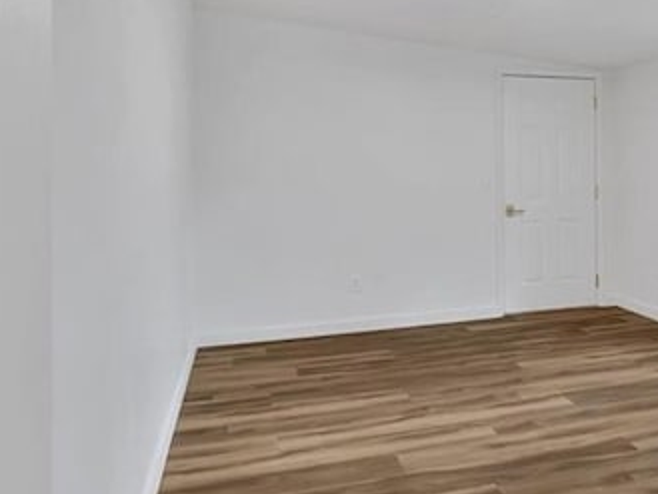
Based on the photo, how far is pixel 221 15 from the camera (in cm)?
399

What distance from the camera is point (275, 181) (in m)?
4.22

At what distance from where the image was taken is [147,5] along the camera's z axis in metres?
2.07

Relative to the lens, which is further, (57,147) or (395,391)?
(395,391)

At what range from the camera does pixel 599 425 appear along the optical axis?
104 inches

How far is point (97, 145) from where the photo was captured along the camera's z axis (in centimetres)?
142

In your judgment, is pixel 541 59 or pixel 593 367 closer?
pixel 593 367

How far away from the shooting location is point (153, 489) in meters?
2.34

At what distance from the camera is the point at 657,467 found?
2.24 m

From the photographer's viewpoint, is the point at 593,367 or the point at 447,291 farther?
the point at 447,291

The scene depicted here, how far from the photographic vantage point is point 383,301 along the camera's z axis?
445cm

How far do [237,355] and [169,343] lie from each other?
113 cm

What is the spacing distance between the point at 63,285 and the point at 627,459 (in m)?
2.26

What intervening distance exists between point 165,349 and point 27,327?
7.49ft

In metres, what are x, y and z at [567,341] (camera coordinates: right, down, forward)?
(1.73, 0.68, 3.92)

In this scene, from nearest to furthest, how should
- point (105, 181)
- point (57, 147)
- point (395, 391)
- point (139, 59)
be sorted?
point (57, 147) → point (105, 181) → point (139, 59) → point (395, 391)

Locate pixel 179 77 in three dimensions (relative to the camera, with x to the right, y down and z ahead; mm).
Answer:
(-781, -924, 3121)

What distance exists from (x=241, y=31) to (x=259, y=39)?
0.13 m

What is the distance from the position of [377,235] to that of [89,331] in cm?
313

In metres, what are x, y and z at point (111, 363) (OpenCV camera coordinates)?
(-0.55, 0.29, 1.64)

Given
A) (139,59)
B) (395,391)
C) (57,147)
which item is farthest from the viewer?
(395,391)

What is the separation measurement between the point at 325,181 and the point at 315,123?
1.44 feet

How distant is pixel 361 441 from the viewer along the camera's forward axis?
2.71m
